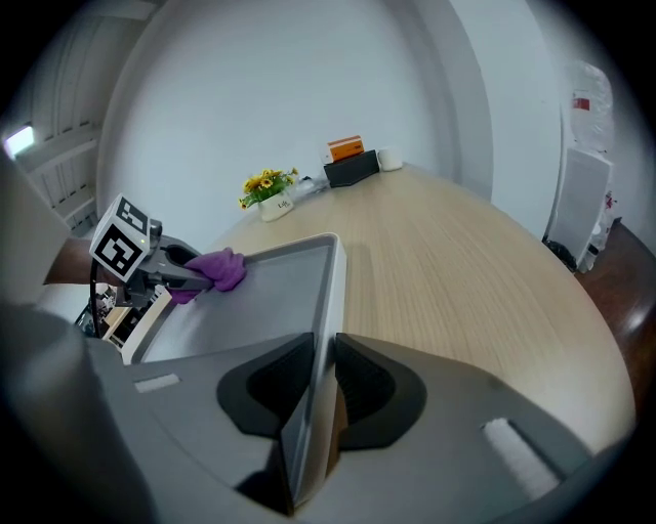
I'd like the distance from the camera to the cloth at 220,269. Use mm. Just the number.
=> 216
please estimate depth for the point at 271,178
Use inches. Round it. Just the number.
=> 18
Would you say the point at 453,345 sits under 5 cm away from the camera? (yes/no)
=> no
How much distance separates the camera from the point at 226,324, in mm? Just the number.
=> 155
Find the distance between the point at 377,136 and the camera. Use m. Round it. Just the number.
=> 0.61
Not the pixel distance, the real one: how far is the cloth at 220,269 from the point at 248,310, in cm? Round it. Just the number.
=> 11
